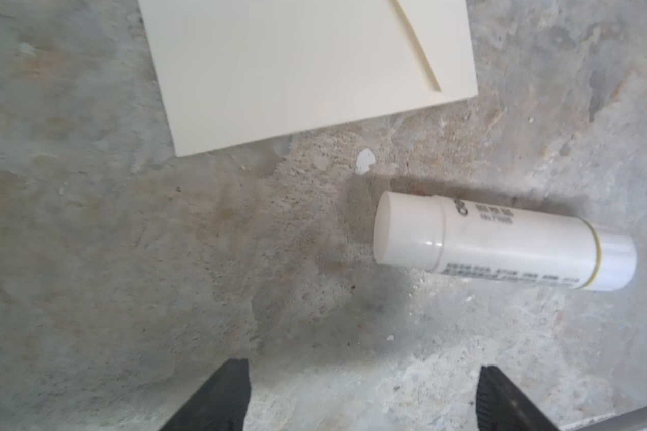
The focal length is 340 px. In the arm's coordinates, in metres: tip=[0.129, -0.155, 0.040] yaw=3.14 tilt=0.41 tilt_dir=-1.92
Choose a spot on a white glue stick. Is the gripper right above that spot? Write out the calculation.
White glue stick: pixel (503, 244)
Going straight down, the gripper lands at: (344, 311)
Gap right in the picture ≈ 0.051 m
Gap up in the picture ≈ 0.029 m
Picture right, in the arm's axes = (cos(yaw), sin(yaw)) = (cos(3.14), sin(3.14)) = (-1.000, 0.002)
Picture up, in the arm's axes = (-sin(yaw), cos(yaw)) = (-0.002, -1.000)
Move = gap right × picture right + gap up × picture up = 0.051 × (-1.000, 0.002) + 0.029 × (-0.002, -1.000) = (-0.051, -0.029) m
Goal = tip + move = (0.129, -0.155) + (-0.051, -0.029) = (0.078, -0.184) m
Distance to move = √((-0.051)² + (-0.029)²) = 0.059 m
Lined up (within 0.02 m)? 0.059 ≥ 0.02, so no
